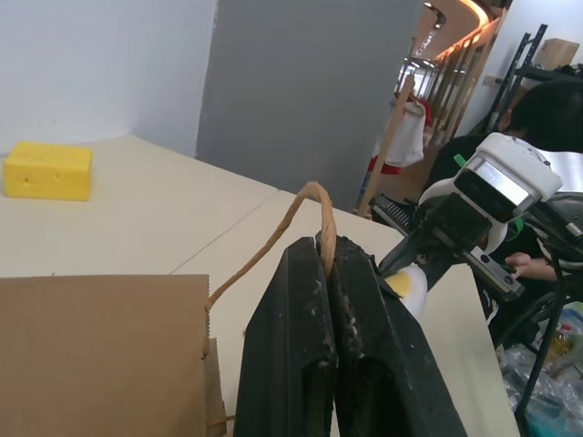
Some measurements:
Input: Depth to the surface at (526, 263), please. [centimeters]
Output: 91.3cm
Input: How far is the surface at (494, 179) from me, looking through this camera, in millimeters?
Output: 201mm
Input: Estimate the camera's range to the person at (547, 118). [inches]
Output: 35.5in
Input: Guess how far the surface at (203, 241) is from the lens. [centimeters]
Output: 49.9cm
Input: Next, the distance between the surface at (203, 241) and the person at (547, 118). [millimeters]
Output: 916mm
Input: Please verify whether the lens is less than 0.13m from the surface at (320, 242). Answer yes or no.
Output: yes
